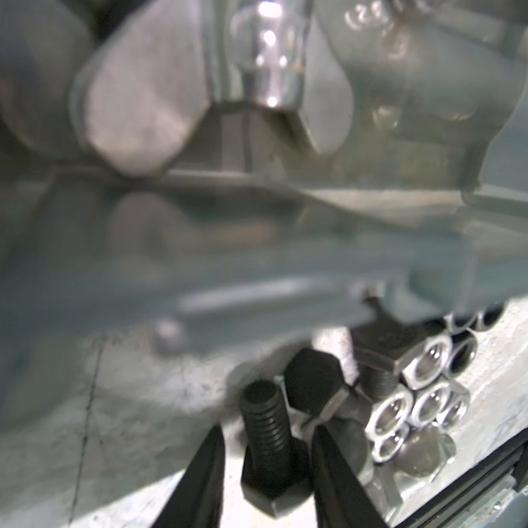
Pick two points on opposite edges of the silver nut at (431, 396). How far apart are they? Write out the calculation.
Actual size ~ 2.4 cm
Edges: (417, 428), (440, 379)
Apparent size = sqrt((440 - 417)**2 + (428 - 379)**2) = 54 px
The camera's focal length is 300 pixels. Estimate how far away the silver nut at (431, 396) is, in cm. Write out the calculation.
Depth = focal length * actual size / apparent size = 300 * 2.4 / 54 = 13.3 cm
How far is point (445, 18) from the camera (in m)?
0.07
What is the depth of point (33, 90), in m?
0.04
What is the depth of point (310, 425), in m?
0.11
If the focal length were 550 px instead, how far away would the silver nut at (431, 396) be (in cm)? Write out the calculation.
Depth = focal length * actual size / apparent size = 550 * 2.4 / 54 = 24.4 cm
